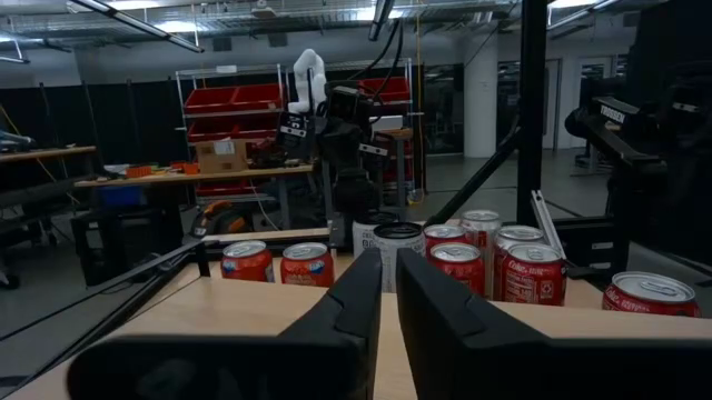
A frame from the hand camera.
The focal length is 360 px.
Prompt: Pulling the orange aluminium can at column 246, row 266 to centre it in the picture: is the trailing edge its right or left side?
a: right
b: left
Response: b: left

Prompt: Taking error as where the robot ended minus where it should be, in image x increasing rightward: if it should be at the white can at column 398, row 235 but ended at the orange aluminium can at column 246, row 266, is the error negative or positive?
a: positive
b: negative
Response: b: negative

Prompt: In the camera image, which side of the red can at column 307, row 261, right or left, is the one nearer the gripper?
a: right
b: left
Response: a: right

